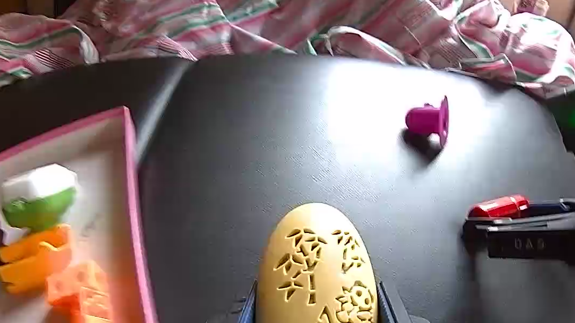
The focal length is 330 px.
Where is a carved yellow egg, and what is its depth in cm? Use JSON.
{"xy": [317, 303], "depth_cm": 9.8}
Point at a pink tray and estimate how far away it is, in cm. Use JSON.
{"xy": [134, 202], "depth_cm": 19.8}
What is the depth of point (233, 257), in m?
0.222
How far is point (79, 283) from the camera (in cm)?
15.9
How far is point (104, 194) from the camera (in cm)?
23.3
